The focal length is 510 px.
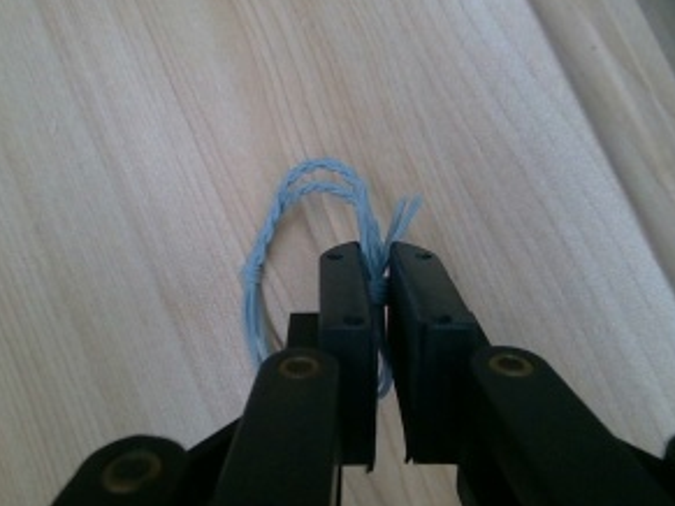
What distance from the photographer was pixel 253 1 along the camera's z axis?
14.2 centimetres

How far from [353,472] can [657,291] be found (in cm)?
9.4

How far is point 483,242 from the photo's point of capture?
5.38 inches

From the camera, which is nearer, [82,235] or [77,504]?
[77,504]

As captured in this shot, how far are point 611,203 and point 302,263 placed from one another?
0.278 feet

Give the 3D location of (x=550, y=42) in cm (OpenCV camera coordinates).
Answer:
(5.8, -5.7, 13.7)

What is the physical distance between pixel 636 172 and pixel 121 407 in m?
0.15

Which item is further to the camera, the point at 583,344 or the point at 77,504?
the point at 583,344

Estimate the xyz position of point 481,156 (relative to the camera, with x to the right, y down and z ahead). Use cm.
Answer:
(3.9, -2.6, 13.7)

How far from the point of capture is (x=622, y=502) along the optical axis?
1.85 inches

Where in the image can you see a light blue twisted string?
[272,226]

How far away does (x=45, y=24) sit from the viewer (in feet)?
0.47

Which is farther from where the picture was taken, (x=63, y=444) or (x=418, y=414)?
(x=63, y=444)

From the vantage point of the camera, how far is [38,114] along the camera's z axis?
0.14 metres

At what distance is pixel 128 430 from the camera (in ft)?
0.46

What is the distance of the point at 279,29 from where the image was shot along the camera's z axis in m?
0.14

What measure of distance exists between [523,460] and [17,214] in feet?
0.48

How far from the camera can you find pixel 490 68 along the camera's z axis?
0.452 feet
